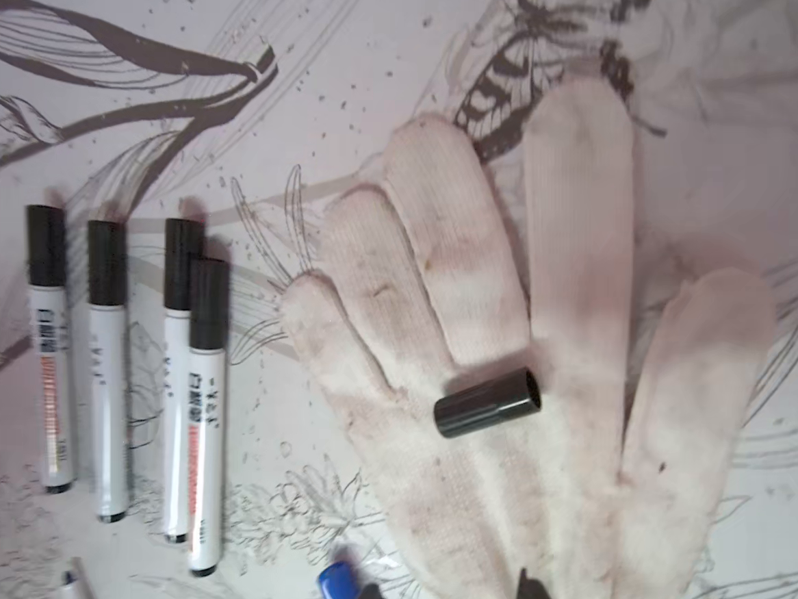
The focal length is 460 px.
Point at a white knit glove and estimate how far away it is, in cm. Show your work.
Position in the image: (572, 498)
Edges: (387, 516), (772, 318)
Span in the image = √((772 − 387)² + (516 − 318)²) = 433 px
Real span ≈ 14.2 cm
Distance = focal length × real span ÷ span in the image = 460 × 14.2 ÷ 433 = 15.1 cm
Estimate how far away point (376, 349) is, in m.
0.168
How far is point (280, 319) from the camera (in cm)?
18.7
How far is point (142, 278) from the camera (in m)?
0.210
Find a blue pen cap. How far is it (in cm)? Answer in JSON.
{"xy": [339, 587], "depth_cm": 19.7}
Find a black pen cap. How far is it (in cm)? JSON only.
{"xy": [207, 270], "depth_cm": 18.6}
